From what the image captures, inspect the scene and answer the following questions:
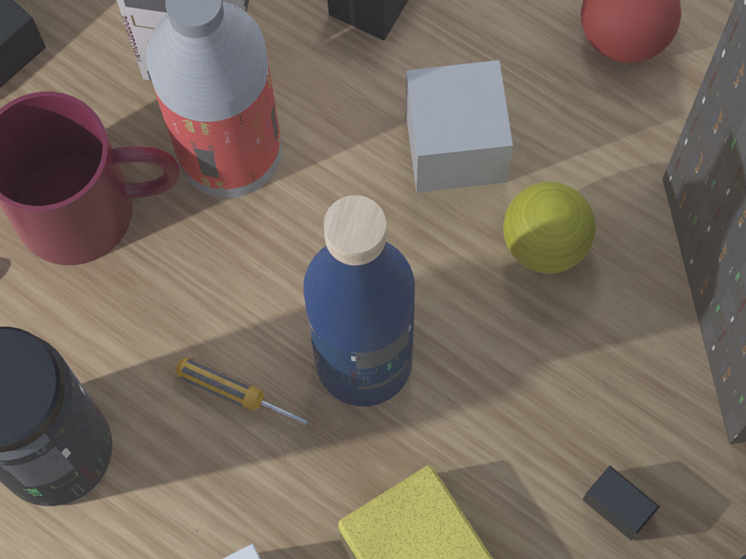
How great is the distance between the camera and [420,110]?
0.963m

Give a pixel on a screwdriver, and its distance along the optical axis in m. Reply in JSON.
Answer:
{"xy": [228, 387], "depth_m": 0.952}

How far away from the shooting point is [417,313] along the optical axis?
981mm

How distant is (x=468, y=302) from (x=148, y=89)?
0.256 m

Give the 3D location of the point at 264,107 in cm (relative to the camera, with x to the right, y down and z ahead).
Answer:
(-6.4, -10.1, 92.4)

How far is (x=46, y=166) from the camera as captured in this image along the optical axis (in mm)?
1013

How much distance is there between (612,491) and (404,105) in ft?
0.945

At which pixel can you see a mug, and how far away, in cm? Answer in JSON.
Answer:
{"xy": [60, 167], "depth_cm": 101.3}

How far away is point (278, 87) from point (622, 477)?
339 millimetres

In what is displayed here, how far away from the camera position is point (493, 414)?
37.76 inches

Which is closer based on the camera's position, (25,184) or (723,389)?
(723,389)

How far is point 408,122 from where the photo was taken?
1011mm

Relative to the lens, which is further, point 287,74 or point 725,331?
point 287,74

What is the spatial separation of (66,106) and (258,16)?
17.0 centimetres

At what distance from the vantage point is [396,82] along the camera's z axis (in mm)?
1034

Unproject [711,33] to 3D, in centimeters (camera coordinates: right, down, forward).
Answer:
(22.5, -16.3, 104.3)

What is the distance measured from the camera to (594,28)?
3.285 feet

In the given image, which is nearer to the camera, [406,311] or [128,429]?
[406,311]

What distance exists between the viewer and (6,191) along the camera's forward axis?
0.976 metres
